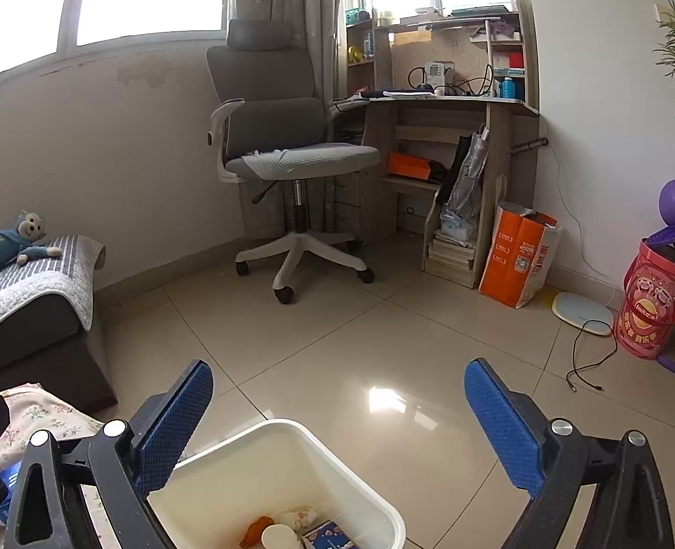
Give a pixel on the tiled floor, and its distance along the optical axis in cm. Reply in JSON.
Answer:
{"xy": [340, 331], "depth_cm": 91.8}

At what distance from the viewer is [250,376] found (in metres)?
0.757

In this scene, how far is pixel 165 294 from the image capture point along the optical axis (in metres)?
1.145

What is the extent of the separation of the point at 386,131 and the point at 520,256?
2.801ft

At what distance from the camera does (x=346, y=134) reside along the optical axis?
53.87 inches

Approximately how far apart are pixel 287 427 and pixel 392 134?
4.619ft

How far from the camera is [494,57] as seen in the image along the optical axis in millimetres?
923

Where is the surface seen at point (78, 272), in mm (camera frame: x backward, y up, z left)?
(-599, 7, 671)

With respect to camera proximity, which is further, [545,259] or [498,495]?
[545,259]

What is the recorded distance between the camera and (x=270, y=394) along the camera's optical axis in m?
0.702

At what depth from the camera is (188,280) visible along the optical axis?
124.5cm

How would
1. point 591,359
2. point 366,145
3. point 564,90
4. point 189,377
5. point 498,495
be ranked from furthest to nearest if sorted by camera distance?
1. point 366,145
2. point 564,90
3. point 591,359
4. point 498,495
5. point 189,377

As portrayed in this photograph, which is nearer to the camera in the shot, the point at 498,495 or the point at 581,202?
the point at 498,495

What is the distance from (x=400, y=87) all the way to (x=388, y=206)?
2.185 feet

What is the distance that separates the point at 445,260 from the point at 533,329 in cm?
44.2

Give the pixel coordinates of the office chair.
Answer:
[290, 149]

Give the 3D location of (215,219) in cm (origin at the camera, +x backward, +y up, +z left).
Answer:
(-131.7, 24.9, 55.2)

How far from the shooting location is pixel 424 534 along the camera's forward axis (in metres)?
0.383

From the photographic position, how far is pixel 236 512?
31.7 cm

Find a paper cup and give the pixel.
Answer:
(283, 543)
